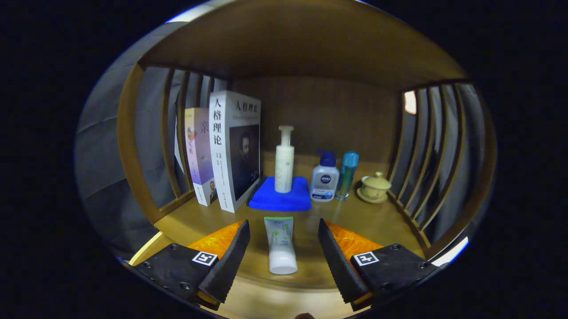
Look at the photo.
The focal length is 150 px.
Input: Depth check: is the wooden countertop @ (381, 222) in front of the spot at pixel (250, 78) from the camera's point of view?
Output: yes
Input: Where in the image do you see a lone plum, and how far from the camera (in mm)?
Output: I don't see a lone plum.
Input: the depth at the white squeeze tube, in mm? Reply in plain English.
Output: Maybe 160 mm.
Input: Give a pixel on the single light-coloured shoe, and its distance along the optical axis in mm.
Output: I don't see a single light-coloured shoe.
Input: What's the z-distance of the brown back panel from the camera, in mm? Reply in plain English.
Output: Roughly 370 mm.
